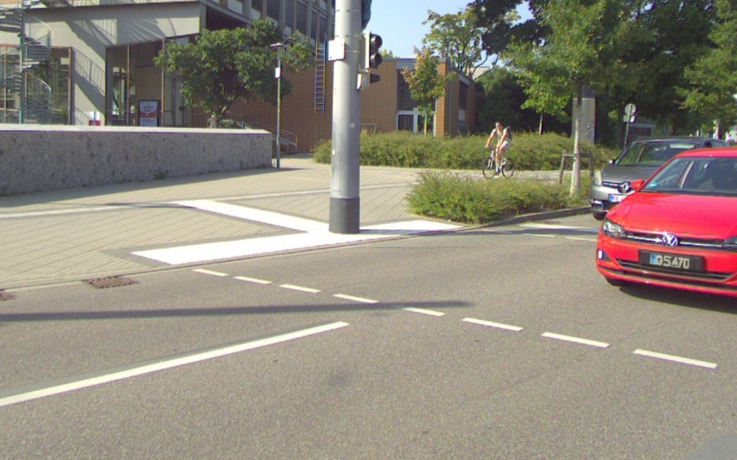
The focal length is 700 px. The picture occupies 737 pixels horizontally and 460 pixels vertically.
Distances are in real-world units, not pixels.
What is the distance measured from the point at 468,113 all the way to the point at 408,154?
2030 cm

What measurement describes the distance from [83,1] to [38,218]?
2743cm

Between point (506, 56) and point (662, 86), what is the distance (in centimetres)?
3228

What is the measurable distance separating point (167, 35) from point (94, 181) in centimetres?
2030

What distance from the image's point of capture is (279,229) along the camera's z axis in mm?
11143

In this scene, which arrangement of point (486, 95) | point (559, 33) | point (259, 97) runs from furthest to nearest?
point (486, 95), point (259, 97), point (559, 33)

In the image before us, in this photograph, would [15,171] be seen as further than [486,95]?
No

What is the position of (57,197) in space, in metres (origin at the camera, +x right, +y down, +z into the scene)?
(-6.12, -0.57, 13.10)

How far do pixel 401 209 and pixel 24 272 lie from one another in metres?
8.08

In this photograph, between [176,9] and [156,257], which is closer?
[156,257]

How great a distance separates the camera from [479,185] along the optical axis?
14068 millimetres

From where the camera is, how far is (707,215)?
6982 millimetres

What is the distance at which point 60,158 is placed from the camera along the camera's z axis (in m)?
14.7

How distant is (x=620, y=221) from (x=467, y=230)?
4363 mm

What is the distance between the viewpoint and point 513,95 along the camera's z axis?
56.8m

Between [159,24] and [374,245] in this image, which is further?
[159,24]

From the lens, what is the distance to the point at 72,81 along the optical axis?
3495 cm

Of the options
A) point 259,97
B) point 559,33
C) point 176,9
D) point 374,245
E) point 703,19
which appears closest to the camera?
point 374,245

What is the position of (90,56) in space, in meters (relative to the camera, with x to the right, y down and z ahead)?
(-14.59, -8.72, 34.64)

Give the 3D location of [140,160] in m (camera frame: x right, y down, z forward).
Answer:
(-5.91, -1.70, 17.44)

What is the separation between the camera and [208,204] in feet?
43.3

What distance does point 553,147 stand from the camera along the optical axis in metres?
30.1

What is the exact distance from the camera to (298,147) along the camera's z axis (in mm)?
37348
